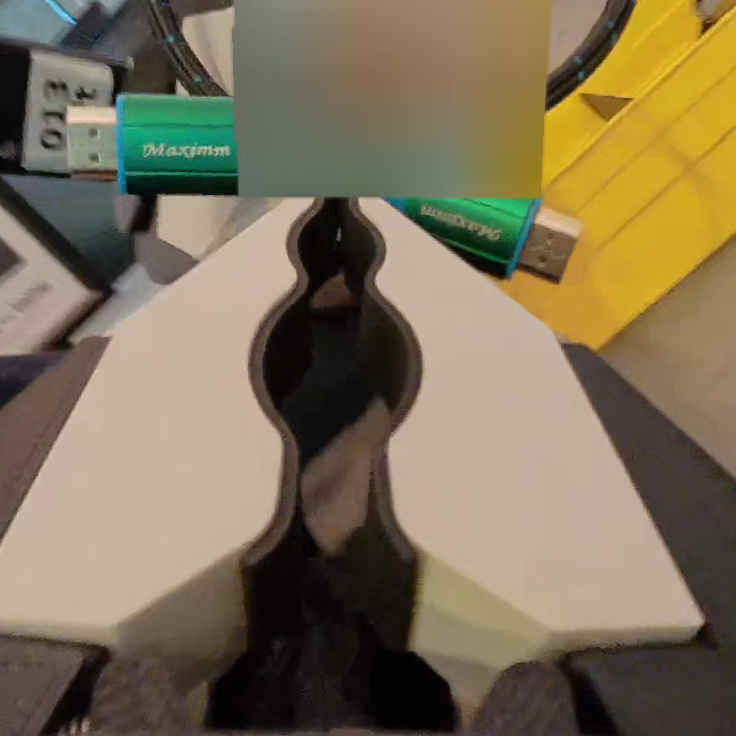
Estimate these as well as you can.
camera-nearest of the point at column 141, row 690 and the point at column 14, row 236 = The point at column 141, row 690
depth of the point at column 237, row 578 = 7.1 cm
depth reading for the point at column 475, row 478 = 8.0 cm
the point at column 513, row 586 camera depth = 7.1 cm
